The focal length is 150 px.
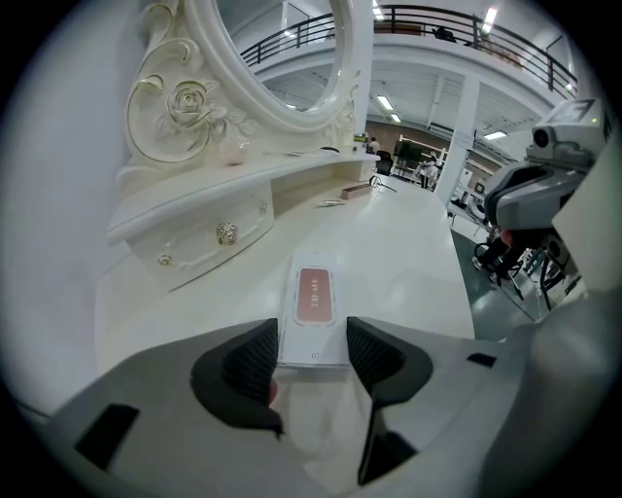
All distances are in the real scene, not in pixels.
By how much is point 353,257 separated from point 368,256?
0.023 meters

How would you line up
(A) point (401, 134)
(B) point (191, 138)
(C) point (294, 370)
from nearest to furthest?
1. (C) point (294, 370)
2. (B) point (191, 138)
3. (A) point (401, 134)

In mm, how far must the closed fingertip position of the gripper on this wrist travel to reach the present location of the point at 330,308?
14

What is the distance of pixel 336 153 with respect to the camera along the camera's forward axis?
0.332 m

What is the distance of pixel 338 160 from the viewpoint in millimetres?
294

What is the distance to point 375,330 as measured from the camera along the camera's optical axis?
0.070 metres

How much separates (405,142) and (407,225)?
18.394 feet

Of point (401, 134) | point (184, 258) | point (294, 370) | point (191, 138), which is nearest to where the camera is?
point (294, 370)

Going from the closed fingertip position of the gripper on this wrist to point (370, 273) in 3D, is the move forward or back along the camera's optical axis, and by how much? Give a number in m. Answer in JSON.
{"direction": "forward", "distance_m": 0.055}

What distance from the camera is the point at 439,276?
0.541 ft

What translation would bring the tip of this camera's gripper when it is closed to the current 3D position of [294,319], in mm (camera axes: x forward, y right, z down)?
(9, -22, 9)

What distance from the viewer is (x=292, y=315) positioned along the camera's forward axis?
12.4 cm

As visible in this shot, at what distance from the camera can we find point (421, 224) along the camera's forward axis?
0.914 feet

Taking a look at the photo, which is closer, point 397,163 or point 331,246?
point 331,246

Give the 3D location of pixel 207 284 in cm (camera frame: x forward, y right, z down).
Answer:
(13.7, -11.3, 4.0)

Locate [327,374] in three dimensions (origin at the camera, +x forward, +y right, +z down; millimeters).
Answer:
(84, 11, 89)

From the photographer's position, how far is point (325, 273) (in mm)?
152

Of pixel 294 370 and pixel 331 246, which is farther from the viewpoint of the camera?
pixel 331 246

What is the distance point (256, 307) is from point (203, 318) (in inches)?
2.02

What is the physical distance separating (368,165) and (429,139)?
575.8 cm

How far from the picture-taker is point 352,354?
84mm

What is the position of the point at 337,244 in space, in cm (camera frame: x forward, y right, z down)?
(20.3, 3.7, -0.5)

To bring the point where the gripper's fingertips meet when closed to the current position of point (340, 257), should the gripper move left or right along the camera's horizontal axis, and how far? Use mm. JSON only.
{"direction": "right", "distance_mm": 29}

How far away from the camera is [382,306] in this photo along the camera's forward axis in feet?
0.433

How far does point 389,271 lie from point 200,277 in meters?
0.224

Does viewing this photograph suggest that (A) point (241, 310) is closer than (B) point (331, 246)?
Yes

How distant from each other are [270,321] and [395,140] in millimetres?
6072
